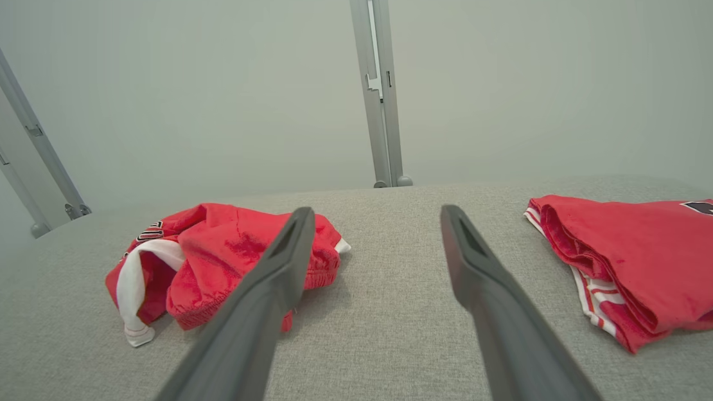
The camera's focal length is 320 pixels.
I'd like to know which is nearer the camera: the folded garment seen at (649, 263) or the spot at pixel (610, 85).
the folded garment seen at (649, 263)
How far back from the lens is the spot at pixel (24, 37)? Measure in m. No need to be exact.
0.72 metres
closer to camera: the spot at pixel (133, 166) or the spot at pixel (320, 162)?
the spot at pixel (320, 162)
